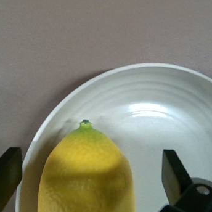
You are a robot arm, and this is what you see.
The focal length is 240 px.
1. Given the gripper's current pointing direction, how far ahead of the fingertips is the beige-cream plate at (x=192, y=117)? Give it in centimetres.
The beige-cream plate at (x=192, y=117) is 3.6 centimetres ahead.
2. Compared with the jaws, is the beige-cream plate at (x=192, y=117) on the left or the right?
I'm going with right.
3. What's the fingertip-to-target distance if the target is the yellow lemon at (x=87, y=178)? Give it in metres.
Around 0.031 metres to the yellow lemon at (x=87, y=178).
